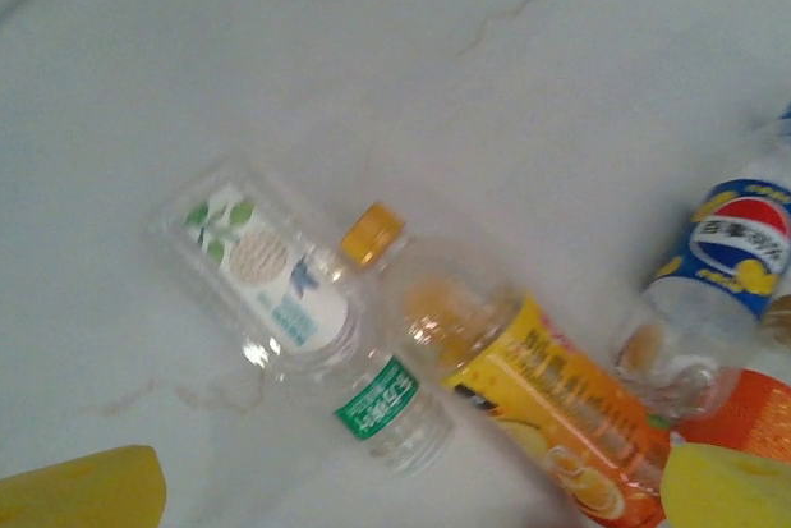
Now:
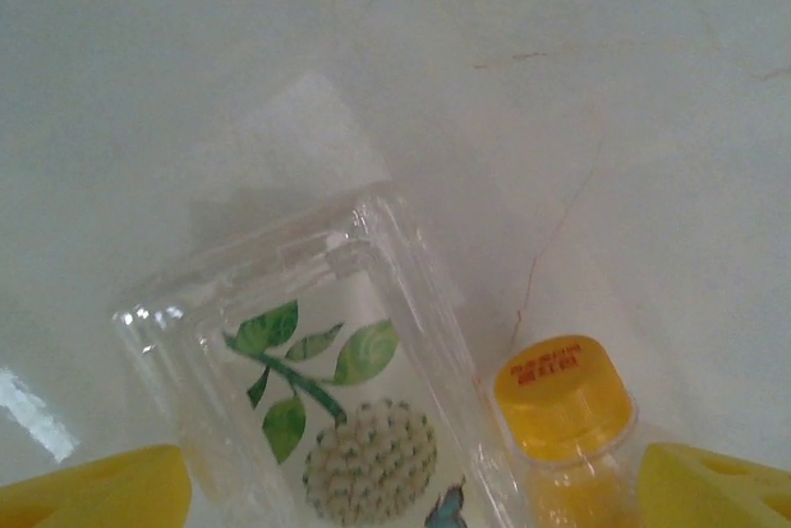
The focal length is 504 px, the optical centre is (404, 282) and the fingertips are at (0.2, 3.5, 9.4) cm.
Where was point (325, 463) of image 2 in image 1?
[237, 262]
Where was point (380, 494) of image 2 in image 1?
[264, 270]
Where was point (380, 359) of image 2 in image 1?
[246, 215]
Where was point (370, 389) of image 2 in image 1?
[245, 228]
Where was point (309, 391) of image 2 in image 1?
[221, 234]
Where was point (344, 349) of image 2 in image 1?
[230, 214]
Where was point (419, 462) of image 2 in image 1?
[278, 253]
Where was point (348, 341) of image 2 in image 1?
[231, 211]
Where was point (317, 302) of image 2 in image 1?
[214, 198]
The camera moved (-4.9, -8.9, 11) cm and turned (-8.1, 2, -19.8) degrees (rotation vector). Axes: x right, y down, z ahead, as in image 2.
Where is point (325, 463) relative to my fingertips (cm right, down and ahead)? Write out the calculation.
Same point in image 1: (237, 262)
Lens distortion: small
Corrected for the turn = (237, 262) rotated by (8.1, -2, 19.8) degrees = (243, 129)
Parallax in y = 129 - 463 = -334 px
Pixels from centre = 129 - 282 = -153 px
Depth = (focal length · move down - pixels from centre · move ahead) / parallax = (504 · (-8.9) - (-153) · 11) / (-334) = (-4485.6 - (-1683)) / (-334) = -2802.6 / (-334) = 8.4 cm
Right of the camera = (x - centre x) · depth / focal length = (325 - 404) · 8.4 / 504 = -1.3 cm
Down from the camera = (y - centre y) · depth / focal length = (463 - 282) · 8.4 / 504 = 3.0 cm
Offset = (right, down, depth) - fingertips = (-1.3, 3.0, 8.4) - (0.2, 3.5, 9.4) = (-1.5, -0.5, -1.0) cm
Would closing now pinch that exact spot? yes
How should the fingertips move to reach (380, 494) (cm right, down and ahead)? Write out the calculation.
Same point in image 1: (264, 270)
Lens distortion: small
Corrected for the turn = (264, 270) rotated by (8.1, -2, 19.8) degrees = (267, 147)
Parallax in y = 147 - 494 = -347 px
Pixels from centre = 147 - 282 = -135 px
Depth = (focal length · move down - pixels from centre · move ahead) / parallax = (504 · (-8.9) - (-135) · 11) / (-347) = (-4485.6 - (-1485)) / (-347) = -3000.6 / (-347) = 8.6 cm
Right of the camera = (x - centre x) · depth / focal length = (380 - 404) · 8.6 / 504 = -0.4 cm
Down from the camera = (y - centre y) · depth / focal length = (494 - 282) · 8.6 / 504 = 3.6 cm
Offset = (right, down, depth) - fingertips = (-0.4, 3.6, 8.6) - (0.2, 3.5, 9.4) = (-0.6, 0.1, -0.8) cm
Would closing now pinch that exact spot? yes
